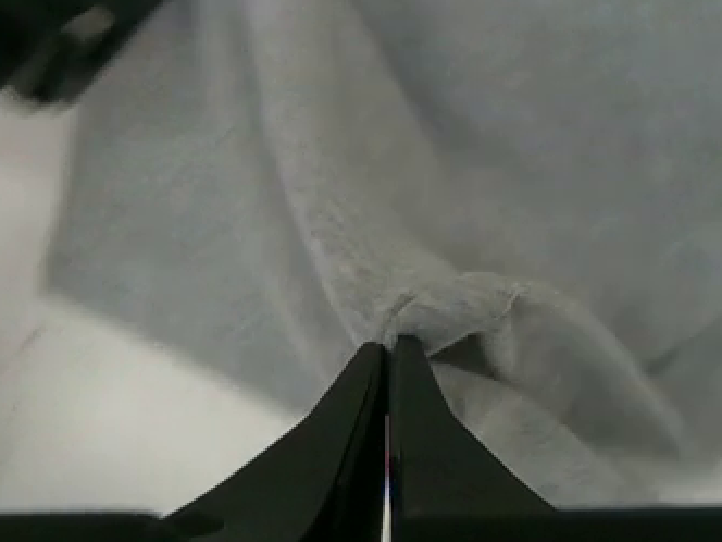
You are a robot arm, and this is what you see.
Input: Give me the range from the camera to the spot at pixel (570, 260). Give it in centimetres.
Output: 28.8cm.
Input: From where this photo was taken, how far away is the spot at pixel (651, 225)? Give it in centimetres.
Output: 27.3cm.
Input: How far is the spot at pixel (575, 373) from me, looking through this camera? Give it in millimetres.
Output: 262mm.
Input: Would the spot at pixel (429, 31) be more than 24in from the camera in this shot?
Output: Nope.
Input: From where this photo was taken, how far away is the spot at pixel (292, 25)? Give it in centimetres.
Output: 32.3cm.
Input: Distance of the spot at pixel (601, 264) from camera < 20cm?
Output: Nope.
